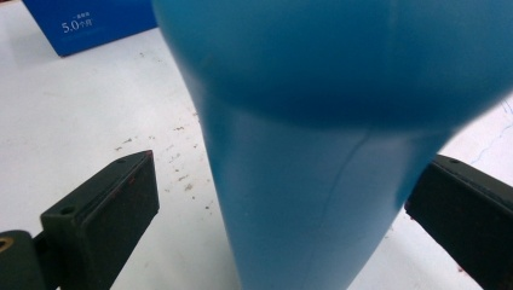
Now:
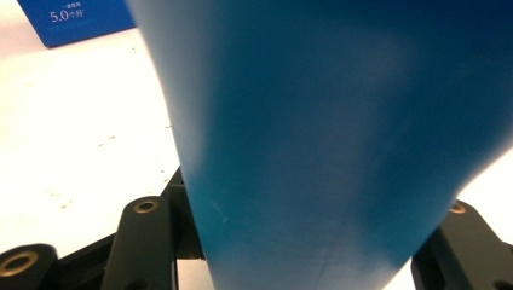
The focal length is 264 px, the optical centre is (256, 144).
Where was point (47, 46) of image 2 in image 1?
[60, 55]
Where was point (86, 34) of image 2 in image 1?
[96, 41]
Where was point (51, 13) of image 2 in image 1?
[63, 24]
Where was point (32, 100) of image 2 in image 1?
[52, 109]
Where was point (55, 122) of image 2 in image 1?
[75, 128]
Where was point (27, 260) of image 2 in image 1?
on the gripper
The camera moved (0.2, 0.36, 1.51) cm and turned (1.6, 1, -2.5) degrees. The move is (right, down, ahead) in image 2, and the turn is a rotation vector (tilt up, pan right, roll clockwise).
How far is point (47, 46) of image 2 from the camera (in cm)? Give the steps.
Same point in image 1: (60, 55)
Lens distortion: small
Corrected for the turn = (60, 55) rotated by (-1.6, -1, 2.5) degrees = (59, 53)
Shift in x = 59 - 47 = 12 px
Pixels from centre = 59 - 256 = -197 px
Depth = (focal length * move right - pixels from centre * move ahead) / shift = (264 * 0.2 - (-197) * 1.51) / 12 = (52.8 - (-297.47)) / 12 = 350.27 / 12 = 29.2 cm
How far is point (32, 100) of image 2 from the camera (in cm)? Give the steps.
Same point in image 1: (52, 109)
Lens distortion: small
Corrected for the turn = (52, 109) rotated by (-1.6, -1, 2.5) degrees = (47, 107)
Shift in x = 47 - 32 = 15 px
Pixels from centre = 47 - 256 = -209 px
Depth = (focal length * move right - pixels from centre * move ahead) / shift = (264 * 0.2 - (-209) * 1.51) / 15 = (52.8 - (-315.59)) / 15 = 368.39 / 15 = 24.6 cm
